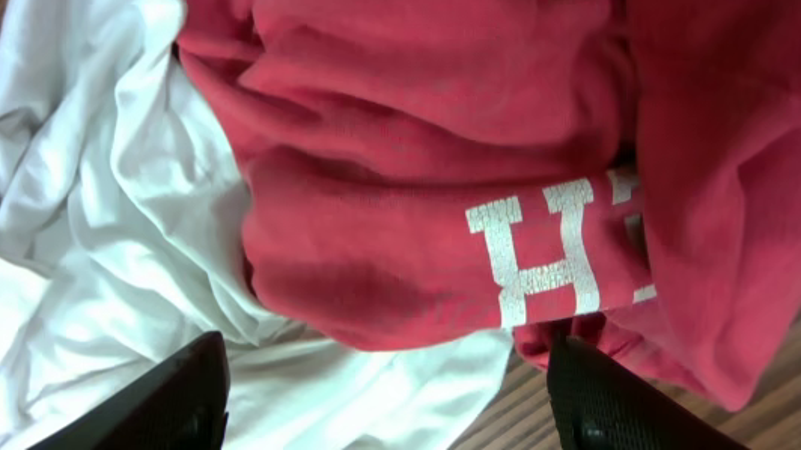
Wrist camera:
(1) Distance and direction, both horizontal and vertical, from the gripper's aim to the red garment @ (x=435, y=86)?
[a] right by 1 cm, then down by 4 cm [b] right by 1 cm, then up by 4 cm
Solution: [b]
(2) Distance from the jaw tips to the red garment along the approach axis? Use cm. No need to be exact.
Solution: 6 cm.
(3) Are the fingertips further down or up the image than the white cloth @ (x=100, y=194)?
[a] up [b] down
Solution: [b]
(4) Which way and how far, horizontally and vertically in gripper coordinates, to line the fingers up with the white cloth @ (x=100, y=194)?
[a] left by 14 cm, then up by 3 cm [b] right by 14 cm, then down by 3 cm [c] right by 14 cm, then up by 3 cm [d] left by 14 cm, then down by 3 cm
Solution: [d]
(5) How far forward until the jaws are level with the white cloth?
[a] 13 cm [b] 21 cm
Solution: [a]
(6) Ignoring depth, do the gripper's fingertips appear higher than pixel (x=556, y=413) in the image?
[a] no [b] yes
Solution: [b]
